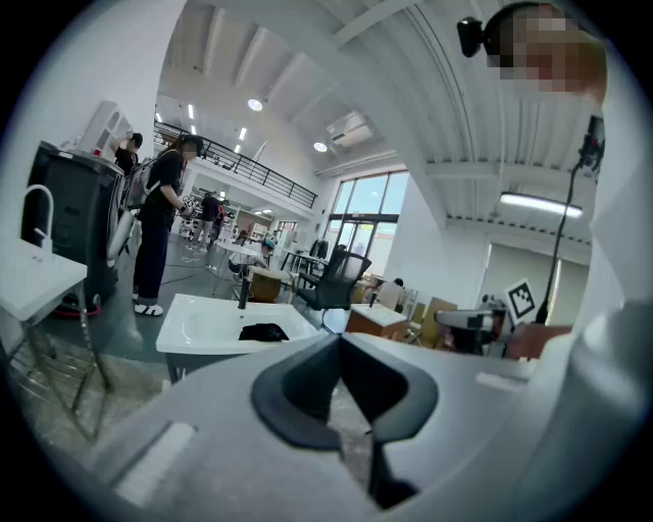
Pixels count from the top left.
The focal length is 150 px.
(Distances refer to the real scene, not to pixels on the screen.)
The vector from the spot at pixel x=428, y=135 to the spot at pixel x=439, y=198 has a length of one hundred fifty centimetres.
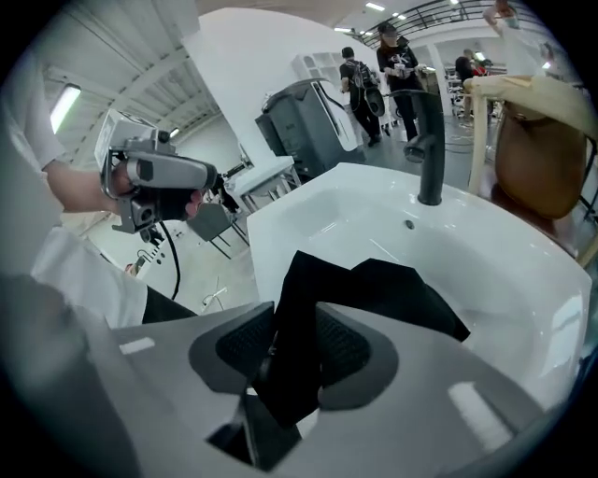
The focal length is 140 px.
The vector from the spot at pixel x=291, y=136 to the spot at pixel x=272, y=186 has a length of sixty-five centimetres.
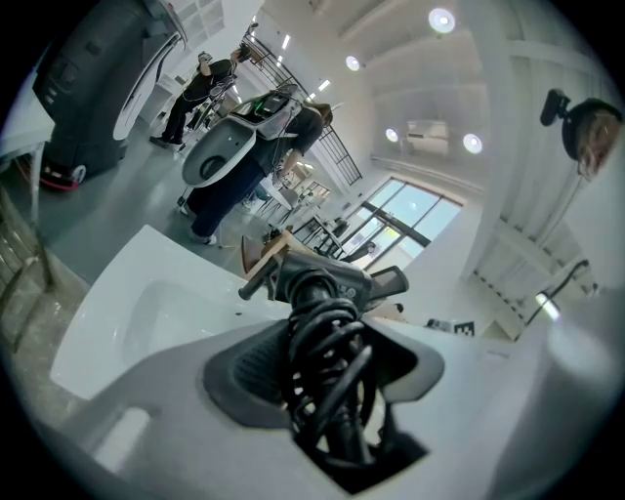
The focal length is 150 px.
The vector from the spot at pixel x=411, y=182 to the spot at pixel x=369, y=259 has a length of three hundred fifty-three centimetres.
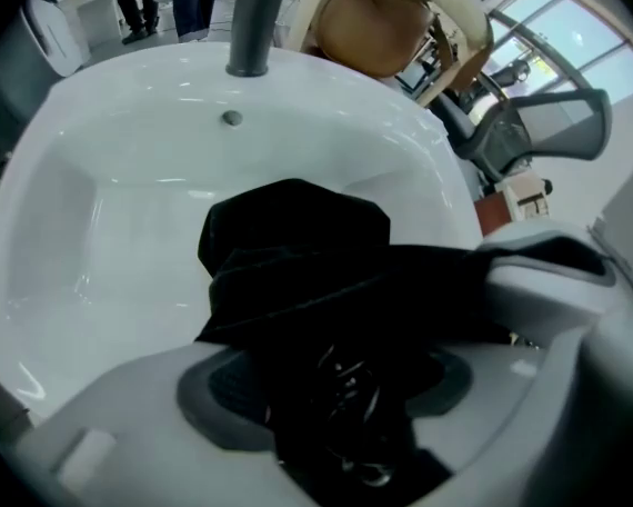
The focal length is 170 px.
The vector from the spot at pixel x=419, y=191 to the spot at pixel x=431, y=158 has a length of six centimetres.
